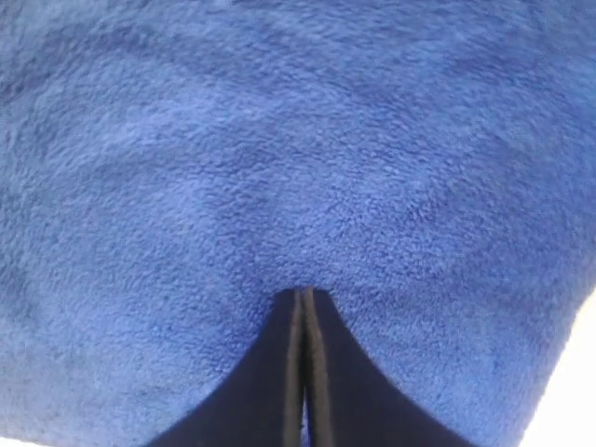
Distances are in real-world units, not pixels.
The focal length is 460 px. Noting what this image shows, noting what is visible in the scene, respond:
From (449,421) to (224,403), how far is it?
0.078 meters

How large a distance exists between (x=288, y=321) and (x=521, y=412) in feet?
0.242

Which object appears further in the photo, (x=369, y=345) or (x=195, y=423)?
(x=369, y=345)

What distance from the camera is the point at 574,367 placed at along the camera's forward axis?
12.3cm

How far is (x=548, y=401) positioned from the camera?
12.4cm

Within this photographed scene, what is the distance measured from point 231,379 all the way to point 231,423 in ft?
0.045

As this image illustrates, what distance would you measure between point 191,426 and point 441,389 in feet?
0.262

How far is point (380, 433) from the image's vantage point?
6.1 centimetres

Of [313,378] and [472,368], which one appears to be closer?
[313,378]

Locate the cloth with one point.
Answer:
[279,158]

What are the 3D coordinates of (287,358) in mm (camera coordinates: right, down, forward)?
(-2, 28, 84)

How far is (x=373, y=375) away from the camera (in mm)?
78

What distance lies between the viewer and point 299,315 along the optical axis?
10.0 centimetres

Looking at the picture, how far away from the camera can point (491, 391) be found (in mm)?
122

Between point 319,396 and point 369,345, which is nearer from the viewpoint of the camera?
point 319,396

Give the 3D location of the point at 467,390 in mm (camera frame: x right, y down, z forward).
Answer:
(45, 49, 122)

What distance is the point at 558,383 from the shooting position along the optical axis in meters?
0.124

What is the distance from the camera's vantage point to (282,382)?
0.076 meters
